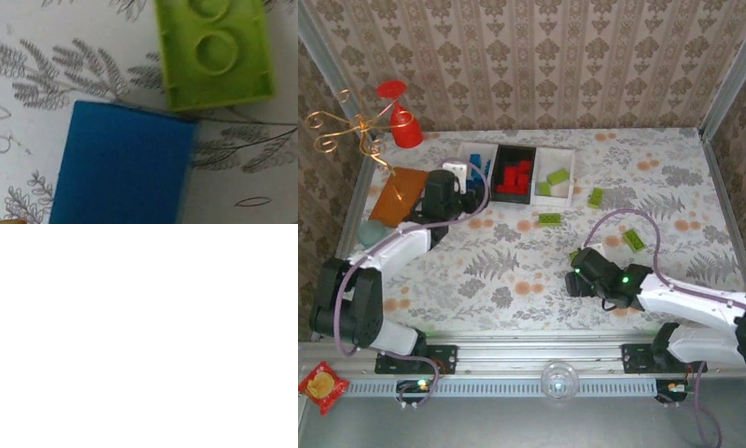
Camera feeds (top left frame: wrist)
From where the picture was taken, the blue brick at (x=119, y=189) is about 4.3 in away.
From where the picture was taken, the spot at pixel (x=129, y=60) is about 5.5 in away.
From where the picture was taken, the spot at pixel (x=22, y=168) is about 5.7 in away.
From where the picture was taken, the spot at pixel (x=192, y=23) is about 4.9 in away.
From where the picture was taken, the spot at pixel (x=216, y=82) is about 4.9 in away.
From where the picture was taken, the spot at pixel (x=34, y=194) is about 5.7 in away.
